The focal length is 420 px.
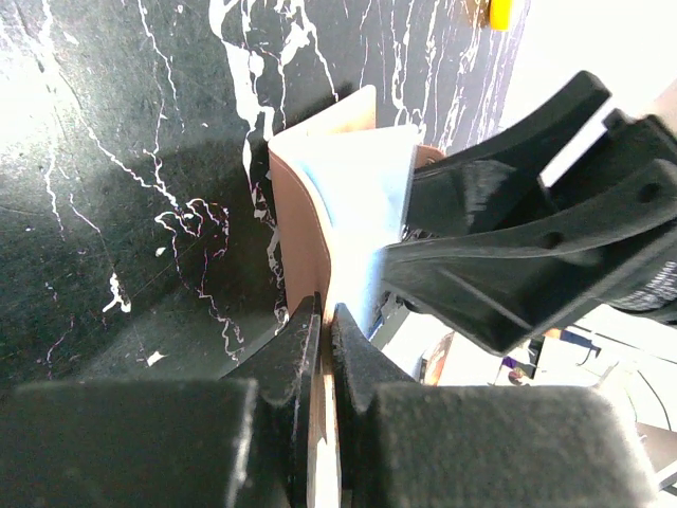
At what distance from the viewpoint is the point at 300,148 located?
0.161 meters

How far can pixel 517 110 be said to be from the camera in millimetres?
636

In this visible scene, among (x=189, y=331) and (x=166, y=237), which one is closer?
(x=166, y=237)

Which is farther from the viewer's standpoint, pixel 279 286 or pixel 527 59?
pixel 527 59

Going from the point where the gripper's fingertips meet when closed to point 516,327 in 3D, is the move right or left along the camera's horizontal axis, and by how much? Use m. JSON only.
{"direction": "right", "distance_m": 0.085}

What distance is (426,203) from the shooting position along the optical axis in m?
0.223

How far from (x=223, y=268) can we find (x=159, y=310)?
0.032m

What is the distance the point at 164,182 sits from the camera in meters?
0.130

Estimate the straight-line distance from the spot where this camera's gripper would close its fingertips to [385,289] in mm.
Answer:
52

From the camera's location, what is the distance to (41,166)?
0.098m

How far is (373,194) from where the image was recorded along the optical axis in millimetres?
177

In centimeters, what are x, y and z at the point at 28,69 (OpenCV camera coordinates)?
(-6.6, -4.1, 8.9)

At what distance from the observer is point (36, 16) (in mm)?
87

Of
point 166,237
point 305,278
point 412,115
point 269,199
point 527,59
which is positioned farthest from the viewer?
point 527,59

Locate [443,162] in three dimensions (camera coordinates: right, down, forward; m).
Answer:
(0.058, -0.048, 0.212)

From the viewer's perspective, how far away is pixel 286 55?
0.159 m

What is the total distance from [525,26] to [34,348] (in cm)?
63.7

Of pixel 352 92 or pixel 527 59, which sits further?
pixel 527 59

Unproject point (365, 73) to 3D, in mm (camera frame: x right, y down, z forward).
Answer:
(18, -96, 216)

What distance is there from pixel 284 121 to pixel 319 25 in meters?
0.042

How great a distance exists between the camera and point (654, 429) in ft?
2.502

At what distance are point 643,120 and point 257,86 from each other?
153mm

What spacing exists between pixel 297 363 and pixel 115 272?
7.2 centimetres

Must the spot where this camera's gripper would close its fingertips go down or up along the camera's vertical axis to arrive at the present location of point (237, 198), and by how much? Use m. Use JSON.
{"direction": "up", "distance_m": 0.042}

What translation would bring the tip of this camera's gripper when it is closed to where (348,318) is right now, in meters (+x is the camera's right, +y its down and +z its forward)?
(0.007, -0.001, -0.026)

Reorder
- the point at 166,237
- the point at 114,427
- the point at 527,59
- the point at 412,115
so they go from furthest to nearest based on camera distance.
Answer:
1. the point at 527,59
2. the point at 412,115
3. the point at 166,237
4. the point at 114,427

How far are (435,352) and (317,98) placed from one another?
657 mm
